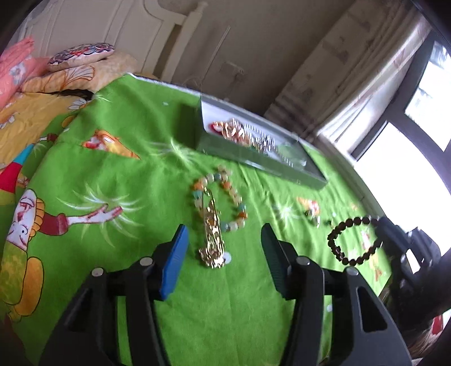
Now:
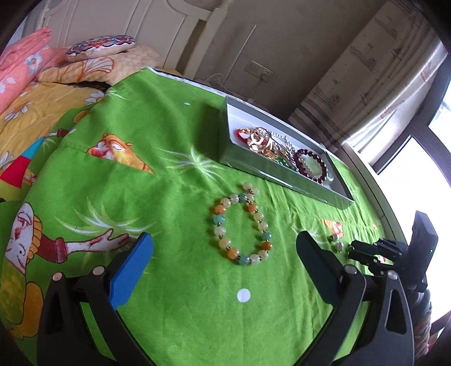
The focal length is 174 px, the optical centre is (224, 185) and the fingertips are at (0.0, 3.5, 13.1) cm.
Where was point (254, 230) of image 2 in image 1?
[230, 203]
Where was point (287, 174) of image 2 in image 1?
[260, 159]
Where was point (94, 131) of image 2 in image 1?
[86, 129]
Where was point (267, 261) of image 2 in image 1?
[244, 229]
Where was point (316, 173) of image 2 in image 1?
[288, 159]
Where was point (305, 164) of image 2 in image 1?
[277, 151]
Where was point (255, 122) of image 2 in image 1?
[229, 116]
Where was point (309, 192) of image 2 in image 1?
[282, 174]
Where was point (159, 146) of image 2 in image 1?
[144, 138]
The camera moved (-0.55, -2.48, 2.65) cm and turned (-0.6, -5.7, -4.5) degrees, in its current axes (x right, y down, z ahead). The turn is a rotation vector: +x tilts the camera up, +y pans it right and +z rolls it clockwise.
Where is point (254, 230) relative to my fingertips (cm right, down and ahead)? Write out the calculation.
Same point in image 1: (230, 203)
Lens distortion: small
With the camera's turn undone = (230, 203) rotated by (0.6, 5.7, 4.5) degrees = (246, 202)
Shift in y = 202 - 230 = -28 px
Pixels from centre = 202 - 185 = 17 px
Depth = (focal length * move down - pixels from centre * move ahead) / shift = (174 * (-2.48) - 17 * 2.65) / (-28) = (-431.52 - 45.05) / (-28) = -476.57 / (-28) = 17.0 cm
Right of the camera = (x - centre x) * depth / focal length = (254 - 224) * 17.0 / 174 = 2.9 cm
Down from the camera = (y - centre y) * depth / focal length = (230 - 185) * 17.0 / 174 = 4.4 cm
Offset = (right, down, depth) - fingertips = (2.9, 4.4, 17.0) - (0.0, 3.5, 13.1) = (2.9, 0.9, 3.9) cm
If I closed now, would that point be between the fingertips? no
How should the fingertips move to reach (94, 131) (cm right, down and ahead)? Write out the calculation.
Same point in image 1: (86, 129)
Lens distortion: too large to triangulate
Depth by eye ≈ 14.2 cm
Right of the camera ≈ -14.1 cm
Down from the camera ≈ -5.8 cm
Offset = (right, down, depth) - fingertips = (-14.1, -5.8, 14.2) - (0.0, 3.5, 13.1) = (-14.1, -9.3, 1.1) cm
If I closed now, would that point be between the fingertips? no
